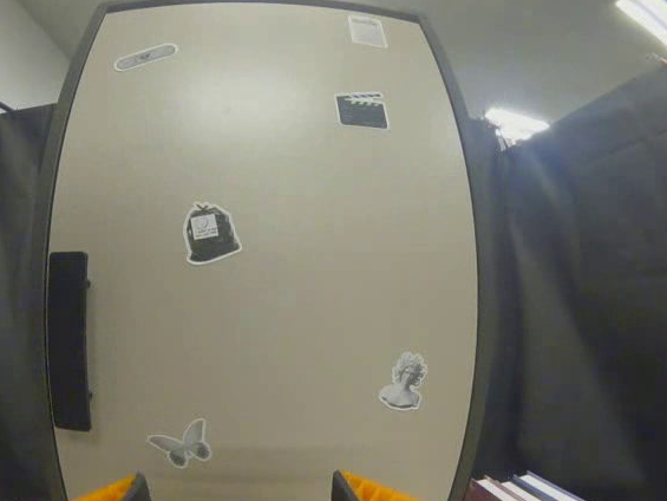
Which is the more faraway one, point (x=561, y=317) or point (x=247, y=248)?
Ranking point (x=561, y=317) and point (x=247, y=248) by depth, the farther comes out as point (x=561, y=317).
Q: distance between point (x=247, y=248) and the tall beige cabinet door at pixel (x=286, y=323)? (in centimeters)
As the crow flies, point (x=247, y=248) to the tall beige cabinet door at pixel (x=286, y=323) is 6.3cm.
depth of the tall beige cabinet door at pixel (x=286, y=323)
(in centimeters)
The depth of the tall beige cabinet door at pixel (x=286, y=323) is 25.4cm.
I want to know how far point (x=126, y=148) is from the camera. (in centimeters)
From where the picture was taken, point (x=126, y=148) is about 24.6cm away.
